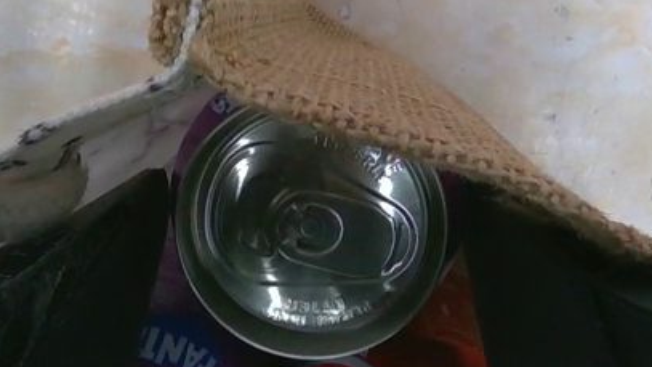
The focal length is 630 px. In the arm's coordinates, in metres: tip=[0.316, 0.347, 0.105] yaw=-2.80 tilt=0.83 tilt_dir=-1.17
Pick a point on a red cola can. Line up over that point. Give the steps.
Red cola can: pixel (434, 362)
Spot straight below the gripper: (314, 189)
Error right in the image ≈ 0.027 m
Error up in the image ≈ -0.035 m
Image right, in the arm's axes = (cos(yaw), sin(yaw)) = (cos(-2.80), sin(-2.80)) = (-0.942, -0.335)
Image up, in the arm's axes = (-sin(yaw), cos(yaw)) = (0.335, -0.942)
Move = error right · image right + error up · image up = 0.027 · (-0.942, -0.335) + (-0.035) · (0.335, -0.942) = (-0.037, 0.024) m
Target = tip + move = (0.316, 0.347) + (-0.037, 0.024) = (0.279, 0.371) m
Length of the move = √((-0.037)² + 0.024²) = 0.044 m
Lined up to begin with (within 0.02 m)? 0.044 ≥ 0.02, so no
